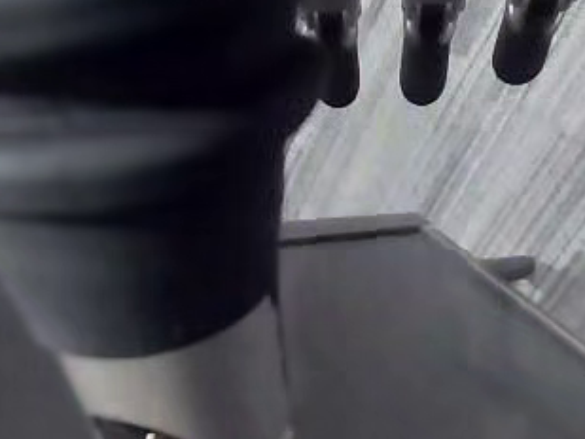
> Depth of the spot at x=241, y=294 from the viewer? Tell me briefly.
In this image, the depth of the spot at x=241, y=294 is roughly 62mm.
> distance from the spot at x=506, y=192 to the spot at x=538, y=243? Tell me briefly.
The segment joining the spot at x=506, y=192 and the spot at x=538, y=243 has a length of 72mm.
> please estimate depth for the spot at x=491, y=87
Tell me briefly.
From where the picture was taken, the spot at x=491, y=87 is about 683mm away.
> In this image, is the spot at x=40, y=432 over 100mm away from the camera? Write 1 for yes and 0 for no.
1
